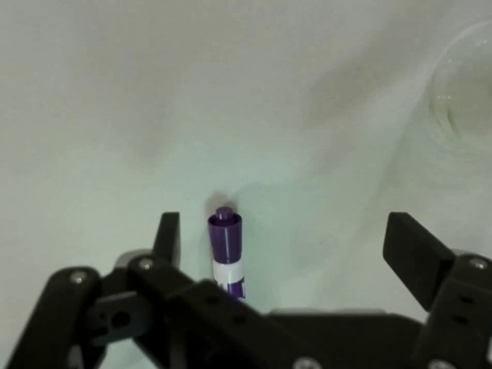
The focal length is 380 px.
### Depth to the purple cap located at (226, 242), please. (in centimeters) Answer in JSON.
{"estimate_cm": 19.9}

### Hey, how wide's the purple cap located at (226, 242) (centimeters)? Answer in JSON.
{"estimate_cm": 1.7}

### I need the length of the purple cap located at (226, 242). (in centimeters) Answer in JSON.
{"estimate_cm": 3.0}

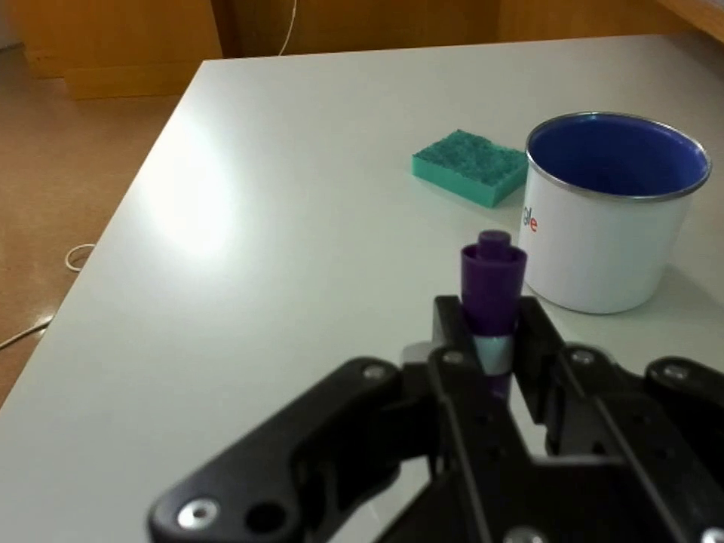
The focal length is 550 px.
### Depth to the marker located at (492, 283), please. (in centimeters) Answer in JSON.
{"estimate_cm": 15.4}

### I need the length of the cup located at (599, 241). (in centimeters) Answer in JSON.
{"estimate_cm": 13.0}

